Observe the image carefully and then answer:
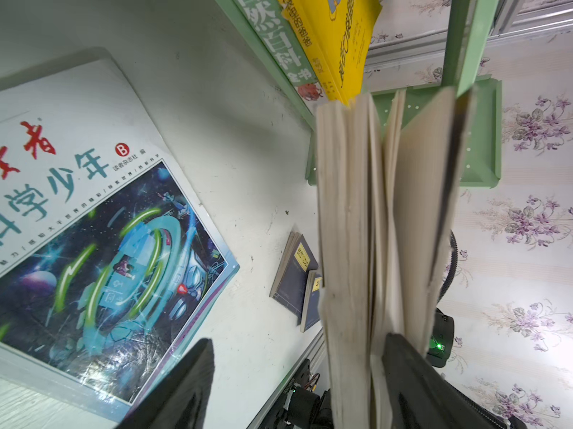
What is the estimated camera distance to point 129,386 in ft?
0.792

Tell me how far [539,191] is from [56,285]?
84.5 centimetres

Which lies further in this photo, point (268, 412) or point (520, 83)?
point (520, 83)

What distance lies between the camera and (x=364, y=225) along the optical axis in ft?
0.297

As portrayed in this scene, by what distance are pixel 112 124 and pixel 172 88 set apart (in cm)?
8.1

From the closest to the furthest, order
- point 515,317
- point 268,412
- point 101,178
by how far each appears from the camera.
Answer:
point 101,178 < point 268,412 < point 515,317

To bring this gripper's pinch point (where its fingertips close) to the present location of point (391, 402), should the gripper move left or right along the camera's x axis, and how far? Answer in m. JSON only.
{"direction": "right", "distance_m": 0.034}

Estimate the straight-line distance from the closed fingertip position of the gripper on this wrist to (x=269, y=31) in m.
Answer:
0.190

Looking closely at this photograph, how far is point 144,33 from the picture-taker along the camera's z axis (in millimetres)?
236

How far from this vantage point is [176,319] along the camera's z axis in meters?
0.281

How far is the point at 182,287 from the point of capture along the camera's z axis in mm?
285

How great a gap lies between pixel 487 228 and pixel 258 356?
2.029ft

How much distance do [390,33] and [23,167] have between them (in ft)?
2.358

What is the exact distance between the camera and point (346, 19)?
0.727 ft

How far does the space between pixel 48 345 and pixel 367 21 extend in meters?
0.405

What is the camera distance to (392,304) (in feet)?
0.299

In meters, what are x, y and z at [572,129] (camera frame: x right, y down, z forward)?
(0.632, -0.176, 0.493)

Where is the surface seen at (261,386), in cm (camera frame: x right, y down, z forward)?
(-4.4, 29.6, 45.0)

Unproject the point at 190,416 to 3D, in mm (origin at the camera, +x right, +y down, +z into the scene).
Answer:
(-31, 61, 81)

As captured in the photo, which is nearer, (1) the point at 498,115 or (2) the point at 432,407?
(2) the point at 432,407

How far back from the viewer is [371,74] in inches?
26.78

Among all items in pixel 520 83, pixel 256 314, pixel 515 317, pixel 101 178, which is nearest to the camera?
pixel 101 178

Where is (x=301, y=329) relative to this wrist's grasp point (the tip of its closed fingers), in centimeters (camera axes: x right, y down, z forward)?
(3.1, 19.6, 46.2)

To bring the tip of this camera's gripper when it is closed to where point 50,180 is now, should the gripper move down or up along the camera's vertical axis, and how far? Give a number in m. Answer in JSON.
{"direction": "up", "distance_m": 0.073}

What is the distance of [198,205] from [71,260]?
12.0 cm

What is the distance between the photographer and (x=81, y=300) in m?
0.205

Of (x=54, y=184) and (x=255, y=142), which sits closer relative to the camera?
(x=54, y=184)
